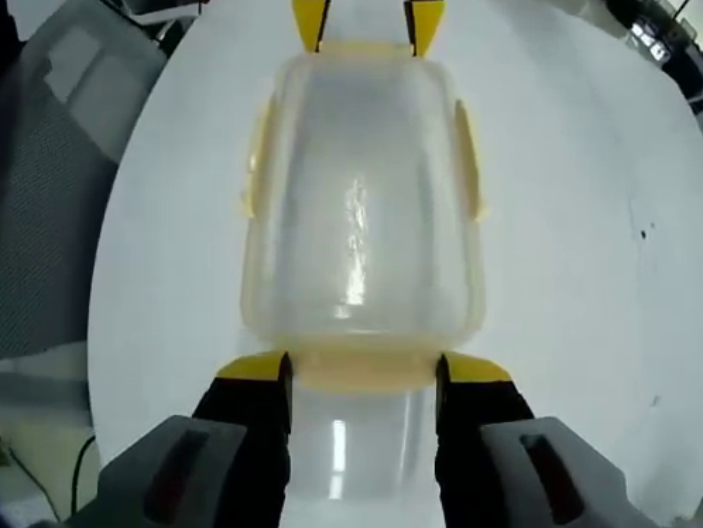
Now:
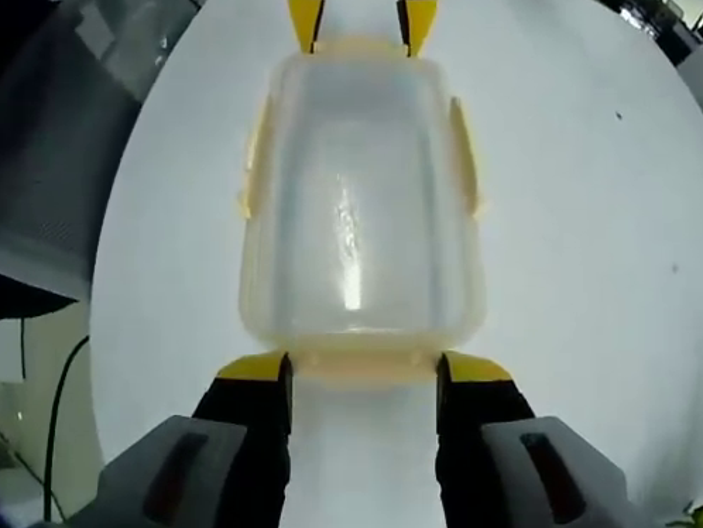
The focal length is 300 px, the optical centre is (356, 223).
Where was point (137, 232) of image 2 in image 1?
[122, 382]
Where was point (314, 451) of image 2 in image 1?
out of view
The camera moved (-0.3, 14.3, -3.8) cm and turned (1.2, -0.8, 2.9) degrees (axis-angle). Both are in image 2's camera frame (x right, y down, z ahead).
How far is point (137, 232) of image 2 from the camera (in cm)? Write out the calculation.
Same point in image 1: (122, 382)
Lens distortion: too large to triangulate
Depth ≈ 20.7 cm
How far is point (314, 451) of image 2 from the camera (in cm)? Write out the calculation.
Same point in image 1: out of view, so can't triangulate
Depth ≈ 15.5 cm
